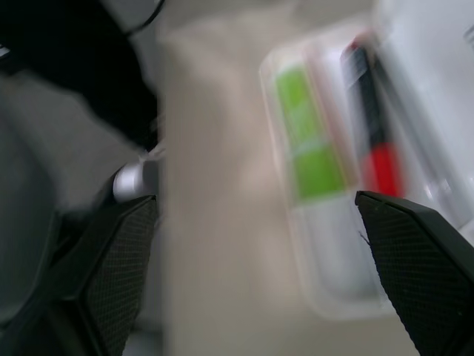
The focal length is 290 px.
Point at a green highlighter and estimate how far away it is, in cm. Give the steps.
Pixel: (318, 176)
Edges: (287, 136), (325, 126)
Span in the image = √((325 - 287)² + (136 - 126)²) = 39 px
Actual span ≈ 2.6 cm
Depth = focal length · actual span / span in the image = 290 · 2.6 / 39 = 19.3 cm
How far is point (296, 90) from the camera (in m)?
0.207
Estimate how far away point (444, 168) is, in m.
0.159
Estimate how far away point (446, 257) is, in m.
0.061
